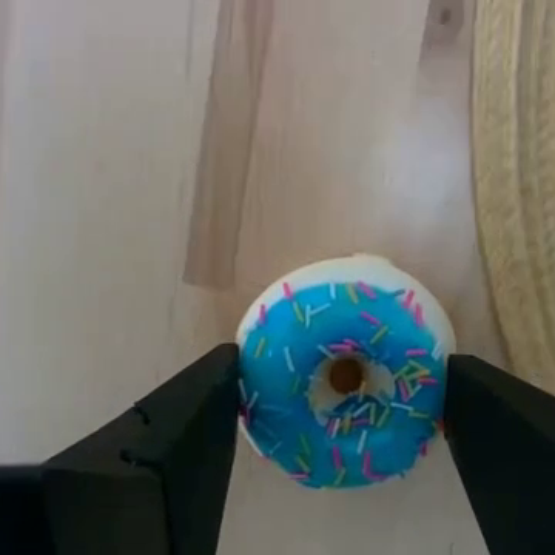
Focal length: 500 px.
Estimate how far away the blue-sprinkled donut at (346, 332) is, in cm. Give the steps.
Real span ~ 4.7 cm
Edges: (343, 258), (351, 486)
Span in the image = sqrt((351 - 343)**2 + (486 - 258)**2) = 228 px
Distance from the camera = focal length * real span / span in the image = 500 * 4.7 / 228 = 10.3 cm
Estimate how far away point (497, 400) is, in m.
0.08
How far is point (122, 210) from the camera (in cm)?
11.3
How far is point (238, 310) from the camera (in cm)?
11.7
